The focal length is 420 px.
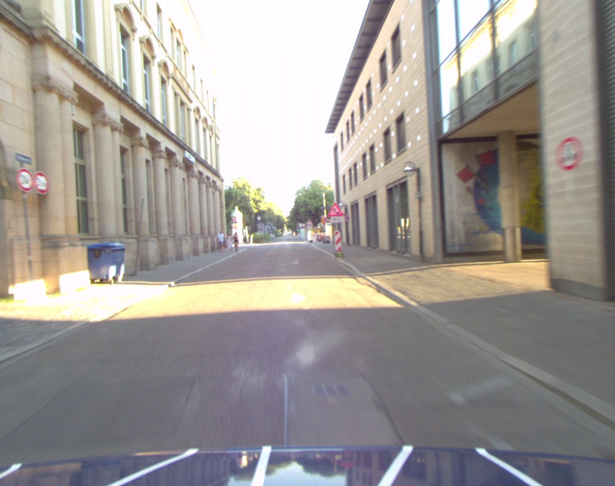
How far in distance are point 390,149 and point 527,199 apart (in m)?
6.69

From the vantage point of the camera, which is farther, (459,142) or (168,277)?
(168,277)

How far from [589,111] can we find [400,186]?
1190 centimetres

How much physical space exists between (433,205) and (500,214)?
2.18 metres

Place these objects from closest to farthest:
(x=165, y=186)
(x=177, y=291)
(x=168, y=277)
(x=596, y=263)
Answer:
(x=596, y=263) → (x=177, y=291) → (x=168, y=277) → (x=165, y=186)

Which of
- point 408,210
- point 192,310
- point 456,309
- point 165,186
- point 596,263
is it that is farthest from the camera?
point 165,186

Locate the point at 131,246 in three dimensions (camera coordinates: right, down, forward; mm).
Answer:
(-7645, 145, 17279)

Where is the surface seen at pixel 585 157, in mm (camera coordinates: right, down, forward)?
(4419, -1380, 7177)

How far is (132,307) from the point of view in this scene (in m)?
10.0

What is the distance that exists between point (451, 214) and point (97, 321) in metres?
11.4

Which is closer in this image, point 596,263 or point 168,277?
point 596,263

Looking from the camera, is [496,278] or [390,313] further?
[496,278]

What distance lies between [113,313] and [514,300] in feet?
27.9

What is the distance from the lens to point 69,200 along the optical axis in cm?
1161

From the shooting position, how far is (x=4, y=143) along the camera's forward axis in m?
9.59

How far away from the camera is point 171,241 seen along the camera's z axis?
2147 centimetres

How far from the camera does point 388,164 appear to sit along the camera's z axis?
20.3 meters

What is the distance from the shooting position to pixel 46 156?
10.7 metres

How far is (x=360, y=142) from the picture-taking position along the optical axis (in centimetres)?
2727

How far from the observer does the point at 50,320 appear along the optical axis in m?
8.43

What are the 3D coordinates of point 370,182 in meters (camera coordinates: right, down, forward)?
(3.53, -3.52, 24.84)

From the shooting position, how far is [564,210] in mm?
7797

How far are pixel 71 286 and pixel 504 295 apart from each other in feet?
36.1
